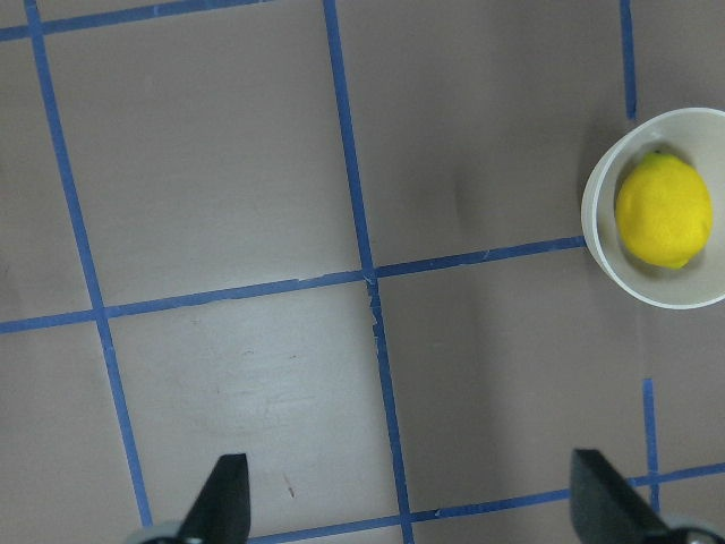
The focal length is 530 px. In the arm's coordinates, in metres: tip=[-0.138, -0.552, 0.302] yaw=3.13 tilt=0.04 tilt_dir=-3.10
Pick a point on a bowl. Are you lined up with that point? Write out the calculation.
Bowl: at (691, 133)
Where the gripper would land: (369, 300)
Offset right in the picture ≈ 0.257 m
Offset up in the picture ≈ 0.134 m
Picture right, in the arm's axes = (cos(yaw), sin(yaw)) = (cos(3.13), sin(3.13)) = (-1.000, 0.012)
Picture up, in the arm's axes = (-sin(yaw), cos(yaw)) = (-0.012, -1.000)
Move = offset right × picture right + offset up × picture up = 0.257 × (-1.000, 0.012) + 0.134 × (-0.012, -1.000) = (-0.259, -0.131) m
New position = tip + move = (-0.138, -0.552) + (-0.259, -0.131) = (-0.397, -0.683) m
Distance to move = √((-0.259)² + (-0.131)²) = 0.290 m
Lined up (within 0.02 m)? 0.290 ≥ 0.02, so no
